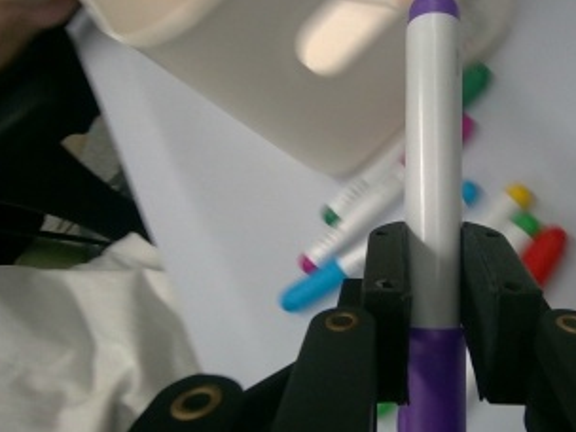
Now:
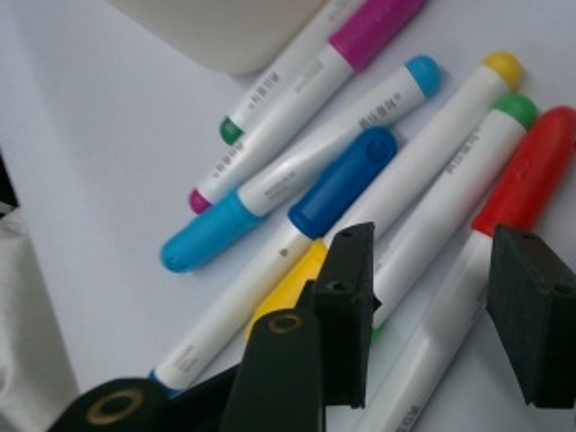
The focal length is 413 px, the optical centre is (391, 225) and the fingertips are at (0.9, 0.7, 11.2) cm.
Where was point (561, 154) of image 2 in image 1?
[553, 256]
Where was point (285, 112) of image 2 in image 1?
[371, 209]
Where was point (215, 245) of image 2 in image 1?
[319, 296]
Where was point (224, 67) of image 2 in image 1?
[325, 168]
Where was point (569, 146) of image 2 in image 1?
[558, 252]
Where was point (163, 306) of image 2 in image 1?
[276, 335]
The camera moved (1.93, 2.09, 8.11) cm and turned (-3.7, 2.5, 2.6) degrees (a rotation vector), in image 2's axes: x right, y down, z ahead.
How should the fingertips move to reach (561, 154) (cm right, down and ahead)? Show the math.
In image 1: (553, 256)
Lens distortion: small
Without the rotation = (553, 256) rotated by (3.7, -2.5, -2.6) degrees = (533, 222)
Shift in y = 222 − 154 = 68 px
Pixels from centre = 222 − 225 = -3 px
Depth = (focal length × move down − pixels from centre × move ahead) ÷ shift = (413 × 2.09 − (-3) × 8.11) ÷ 68 = (863.17 − (-24.33)) ÷ 68 = 887.5 ÷ 68 = 13.1 cm
Right of the camera = (x − centre x) × depth ÷ focal length = (561 − 391) × 13.1 ÷ 413 = 5.4 cm
Down from the camera = (y − centre y) × depth ÷ focal length = (154 − 225) × 13.1 ÷ 413 = -2.3 cm
From the fingertips = (right, down, depth) − fingertips = (5.4, -2.3, 13.1) − (0.9, 0.7, 11.2) = (4.5, -3.0, 1.9) cm
Between the fingers? no
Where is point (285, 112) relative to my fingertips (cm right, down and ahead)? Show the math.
In image 1: (371, 209)
Lens distortion: small
Without the rotation = (371, 209) rotated by (3.7, -2.5, -2.6) degrees = (351, 183)
Shift in y = 183 − 112 = 71 px
Pixels from centre = 183 − 225 = -42 px
Depth = (focal length × move down − pixels from centre × move ahead) ÷ shift = (413 × 2.09 − (-42) × 8.11) ÷ 71 = (863.17 − (-340.62)) ÷ 71 = 1203.79 ÷ 71 = 17.0 cm
Right of the camera = (x − centre x) × depth ÷ focal length = (285 − 391) × 17.0 ÷ 413 = -4.4 cm
Down from the camera = (y − centre y) × depth ÷ focal length = (112 − 225) × 17.0 ÷ 413 = -4.7 cm
From the fingertips = (right, down, depth) − fingertips = (-4.4, -4.7, 17.0) − (0.9, 0.7, 11.2) = (-5.3, -5.4, 5.8) cm
Between the fingers? no
